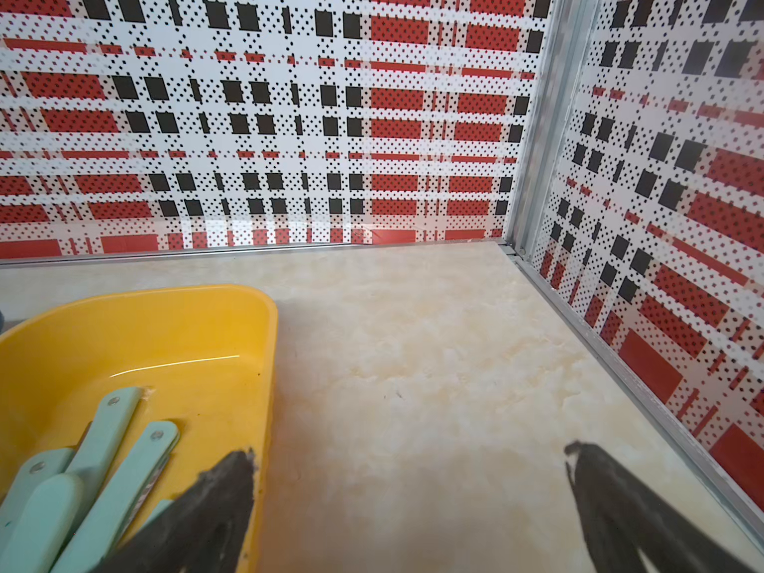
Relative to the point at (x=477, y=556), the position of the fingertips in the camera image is higher.
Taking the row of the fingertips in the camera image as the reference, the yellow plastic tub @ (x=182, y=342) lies above it.
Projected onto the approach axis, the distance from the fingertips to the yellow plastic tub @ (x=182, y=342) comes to 16.1 centimetres.
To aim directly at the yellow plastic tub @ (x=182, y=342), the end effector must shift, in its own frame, down.
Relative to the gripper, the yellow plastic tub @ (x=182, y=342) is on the left.
